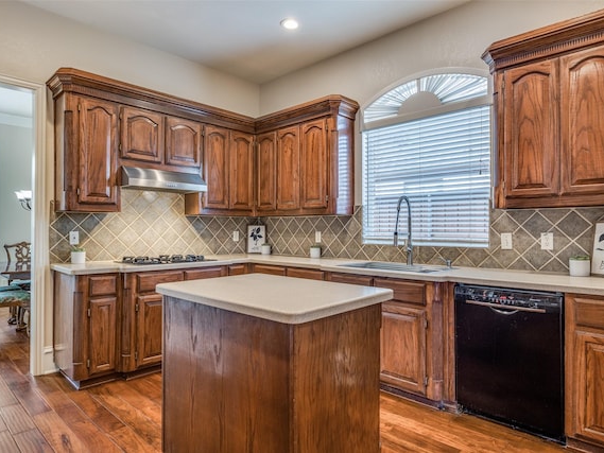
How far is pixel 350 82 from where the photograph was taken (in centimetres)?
391

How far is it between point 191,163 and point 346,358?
9.55 feet

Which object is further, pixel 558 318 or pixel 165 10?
pixel 165 10

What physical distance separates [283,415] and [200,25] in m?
3.37

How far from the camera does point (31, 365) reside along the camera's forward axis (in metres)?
3.27

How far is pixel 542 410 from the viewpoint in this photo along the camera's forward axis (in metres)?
2.16

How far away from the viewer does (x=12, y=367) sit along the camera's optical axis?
11.2 ft

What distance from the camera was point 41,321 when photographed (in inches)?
130

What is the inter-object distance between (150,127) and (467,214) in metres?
2.89

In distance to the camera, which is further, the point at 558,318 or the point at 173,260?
the point at 173,260

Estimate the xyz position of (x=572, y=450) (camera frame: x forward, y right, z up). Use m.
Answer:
(2.08, 1.48, -1.22)

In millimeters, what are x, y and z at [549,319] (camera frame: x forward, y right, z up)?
(2131, 1383, -522)

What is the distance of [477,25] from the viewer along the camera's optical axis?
9.91 feet

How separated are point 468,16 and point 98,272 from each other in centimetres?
354

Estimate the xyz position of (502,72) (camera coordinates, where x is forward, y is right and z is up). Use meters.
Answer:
(2.55, 1.34, 1.03)

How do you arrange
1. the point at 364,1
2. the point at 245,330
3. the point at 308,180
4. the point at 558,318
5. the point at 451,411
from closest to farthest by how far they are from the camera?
the point at 245,330 → the point at 558,318 → the point at 451,411 → the point at 364,1 → the point at 308,180

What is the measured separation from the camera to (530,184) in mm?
2441

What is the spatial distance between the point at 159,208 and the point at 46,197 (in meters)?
1.00

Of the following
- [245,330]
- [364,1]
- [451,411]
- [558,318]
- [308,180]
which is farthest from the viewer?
[308,180]

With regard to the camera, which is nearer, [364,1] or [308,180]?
[364,1]

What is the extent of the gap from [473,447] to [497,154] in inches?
71.0

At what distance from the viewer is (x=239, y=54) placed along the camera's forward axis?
4.10 m

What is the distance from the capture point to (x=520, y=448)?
212cm
